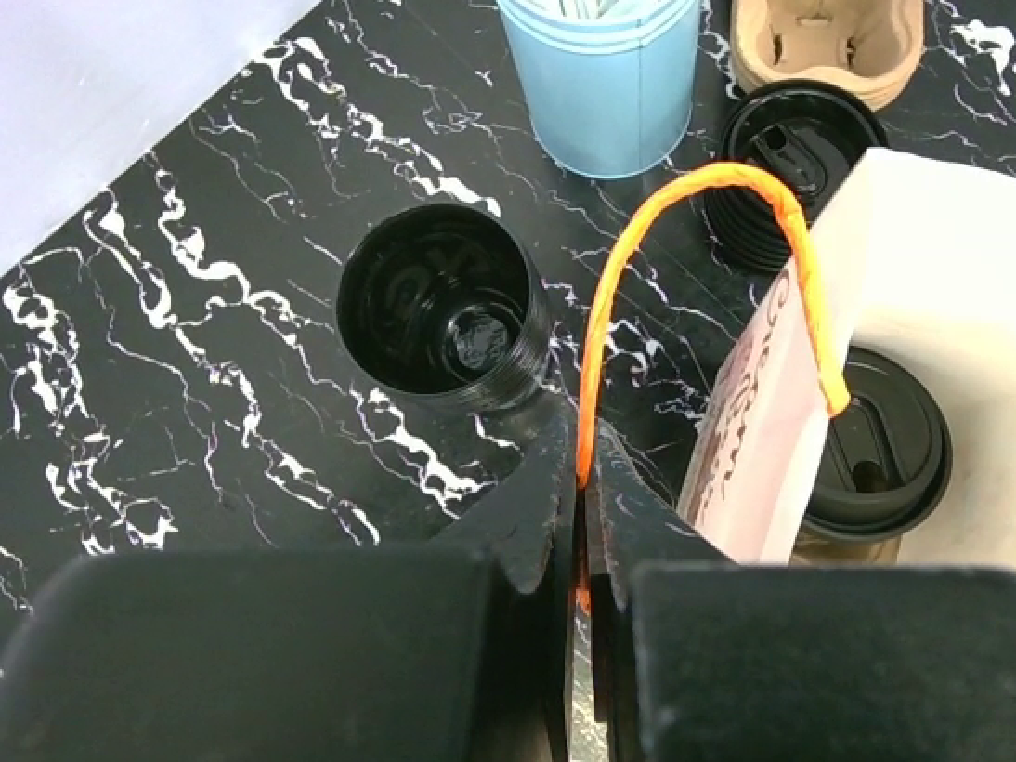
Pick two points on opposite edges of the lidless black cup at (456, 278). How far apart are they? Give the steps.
Real size: about 9.5 cm
Endpoints: (420, 397), (477, 210)
Size in pixels = sqrt((477 - 420)^2 + (397 - 210)^2) = 195 px
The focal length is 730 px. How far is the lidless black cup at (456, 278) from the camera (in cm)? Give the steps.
Distance from the camera = focal length * real size / size in pixels = 730 * 9.5 / 195 = 35.6 cm
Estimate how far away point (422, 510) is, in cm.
42.9
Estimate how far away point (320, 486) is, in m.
0.436
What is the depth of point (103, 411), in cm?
45.4
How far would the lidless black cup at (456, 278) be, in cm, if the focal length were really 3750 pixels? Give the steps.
Distance from the camera = focal length * real size / size in pixels = 3750 * 9.5 / 195 = 182.7 cm
